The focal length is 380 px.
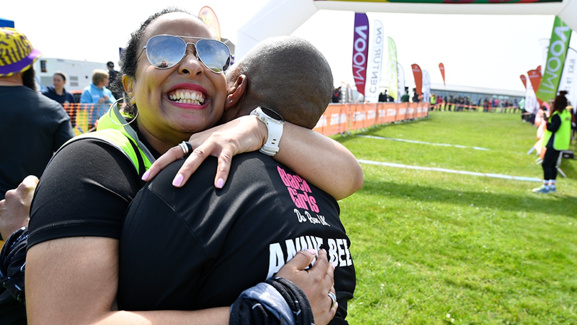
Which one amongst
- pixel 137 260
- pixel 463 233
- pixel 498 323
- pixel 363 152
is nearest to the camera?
pixel 137 260

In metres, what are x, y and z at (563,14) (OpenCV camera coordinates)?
(5.73, -3.09, 8.02)

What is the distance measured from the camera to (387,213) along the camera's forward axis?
20.9 feet

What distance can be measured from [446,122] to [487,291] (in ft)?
81.2

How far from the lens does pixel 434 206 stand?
7.00m

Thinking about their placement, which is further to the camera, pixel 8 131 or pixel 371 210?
pixel 371 210

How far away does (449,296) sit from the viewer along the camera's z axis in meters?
4.01

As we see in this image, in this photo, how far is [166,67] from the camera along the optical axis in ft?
4.42

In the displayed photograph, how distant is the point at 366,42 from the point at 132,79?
13.7 meters

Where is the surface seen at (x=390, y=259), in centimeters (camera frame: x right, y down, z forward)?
(125, 119, 476)

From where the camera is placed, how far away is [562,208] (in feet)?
24.7

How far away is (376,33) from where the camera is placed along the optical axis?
16972 mm

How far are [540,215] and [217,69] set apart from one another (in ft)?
24.5

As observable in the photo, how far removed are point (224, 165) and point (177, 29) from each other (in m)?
0.65

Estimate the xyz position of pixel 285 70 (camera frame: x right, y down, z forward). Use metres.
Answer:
(-0.01, -0.31, 1.30)

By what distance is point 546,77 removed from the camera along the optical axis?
11.6 metres

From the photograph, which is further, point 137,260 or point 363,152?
point 363,152

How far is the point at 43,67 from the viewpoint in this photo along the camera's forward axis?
2260cm

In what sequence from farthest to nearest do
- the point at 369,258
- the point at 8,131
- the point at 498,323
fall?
the point at 369,258, the point at 498,323, the point at 8,131

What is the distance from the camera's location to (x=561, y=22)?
11471 millimetres

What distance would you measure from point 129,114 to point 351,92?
2380 centimetres

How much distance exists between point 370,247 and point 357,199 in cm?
204

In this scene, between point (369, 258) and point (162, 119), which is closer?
point (162, 119)
